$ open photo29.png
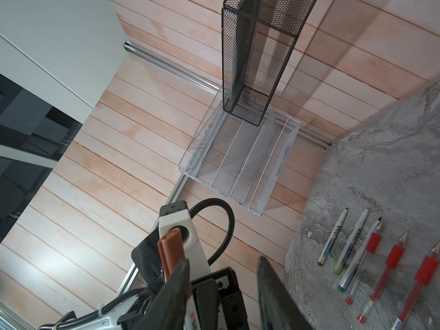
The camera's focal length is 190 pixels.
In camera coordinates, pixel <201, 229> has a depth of 68.6cm.
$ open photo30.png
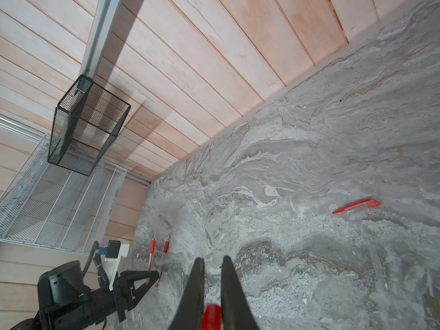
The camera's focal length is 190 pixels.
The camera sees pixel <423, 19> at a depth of 27.4cm.
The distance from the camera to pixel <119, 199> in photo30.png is 85.8cm.
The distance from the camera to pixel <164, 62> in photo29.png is 81.4cm.
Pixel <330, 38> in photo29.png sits 41.6cm from the camera.
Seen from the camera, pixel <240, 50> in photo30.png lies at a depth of 41.3cm.
